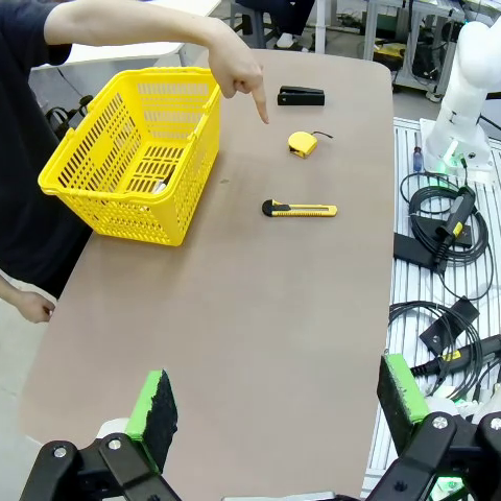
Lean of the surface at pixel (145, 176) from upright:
89°
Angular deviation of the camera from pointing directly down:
32°
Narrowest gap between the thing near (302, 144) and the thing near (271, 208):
13 centimetres
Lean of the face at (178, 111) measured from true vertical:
1°
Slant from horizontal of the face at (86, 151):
82°
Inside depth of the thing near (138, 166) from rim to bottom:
19 centimetres
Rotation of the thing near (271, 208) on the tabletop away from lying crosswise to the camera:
8°
